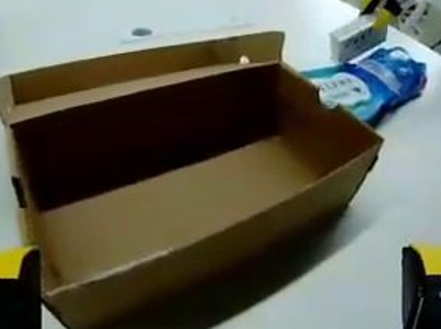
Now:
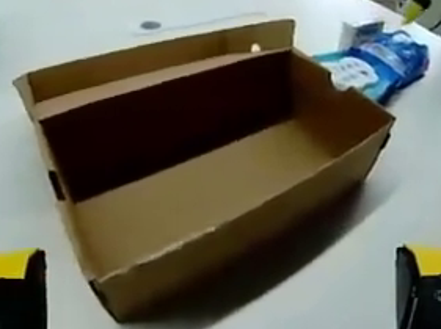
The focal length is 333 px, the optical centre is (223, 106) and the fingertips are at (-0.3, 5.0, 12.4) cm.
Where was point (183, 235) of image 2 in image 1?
[142, 254]
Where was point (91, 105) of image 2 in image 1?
[67, 111]
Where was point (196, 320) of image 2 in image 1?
out of view
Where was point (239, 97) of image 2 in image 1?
[221, 111]
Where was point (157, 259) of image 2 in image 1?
[112, 277]
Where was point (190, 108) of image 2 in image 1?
[169, 120]
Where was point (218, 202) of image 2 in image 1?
[188, 220]
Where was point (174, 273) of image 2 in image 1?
[130, 292]
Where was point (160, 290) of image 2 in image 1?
[118, 307]
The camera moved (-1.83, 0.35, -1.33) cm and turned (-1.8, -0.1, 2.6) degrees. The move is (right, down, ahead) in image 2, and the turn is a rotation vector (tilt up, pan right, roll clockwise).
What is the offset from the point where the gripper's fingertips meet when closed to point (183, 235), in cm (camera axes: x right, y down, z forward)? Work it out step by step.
In image 1: (142, 254)
Lens distortion: too large to triangulate
Depth by eye ~ 27.3 cm
Right of the camera ~ -3.5 cm
Down from the camera ~ 11.3 cm
From the fingertips = (right, down, depth) - fingertips = (-3.5, 11.3, 27.3) - (-0.3, 5.0, 12.4) = (-3.2, 6.3, 14.9) cm
Would closing now pinch that exact spot? no
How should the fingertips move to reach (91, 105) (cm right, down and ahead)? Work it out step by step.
In image 1: (67, 111)
Lens distortion: too large to triangulate
Depth by eye ~ 26.8 cm
Right of the camera ~ -11.3 cm
Down from the camera ~ 0.0 cm
From the fingertips = (right, down, depth) - fingertips = (-11.3, 0.0, 26.8) - (-0.3, 5.0, 12.4) = (-11.0, -5.0, 14.4) cm
Would closing now pinch that exact spot? no
